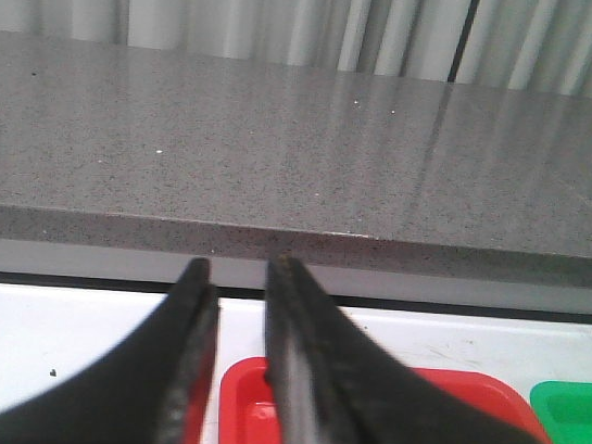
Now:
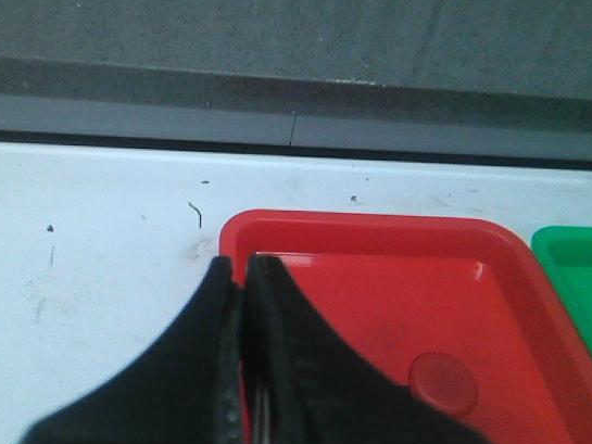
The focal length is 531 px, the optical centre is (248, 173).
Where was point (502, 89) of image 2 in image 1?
[487, 244]
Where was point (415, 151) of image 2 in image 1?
[411, 301]
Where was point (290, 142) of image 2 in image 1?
hidden
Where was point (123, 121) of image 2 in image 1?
[131, 266]
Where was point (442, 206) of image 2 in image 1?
[441, 359]
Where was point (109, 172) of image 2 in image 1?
[114, 316]
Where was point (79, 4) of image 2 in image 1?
[101, 160]
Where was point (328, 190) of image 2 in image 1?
hidden
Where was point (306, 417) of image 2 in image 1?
on the gripper
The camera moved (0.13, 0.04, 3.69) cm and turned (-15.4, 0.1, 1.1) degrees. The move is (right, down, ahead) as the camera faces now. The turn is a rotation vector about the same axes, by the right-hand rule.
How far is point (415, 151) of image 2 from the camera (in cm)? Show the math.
In image 1: (411, 301)
Lens distortion: small
With the camera's turn undone = (411, 301) rotated by (15.4, -0.1, -1.1) degrees = (407, 153)
Parallax in x = 407 - 415 = -8 px, too small to triangulate
Estimated depth ≈ 57.7 cm
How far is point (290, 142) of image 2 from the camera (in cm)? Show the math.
In image 1: hidden, so can't triangulate
Estimated depth ≈ 56.2 cm
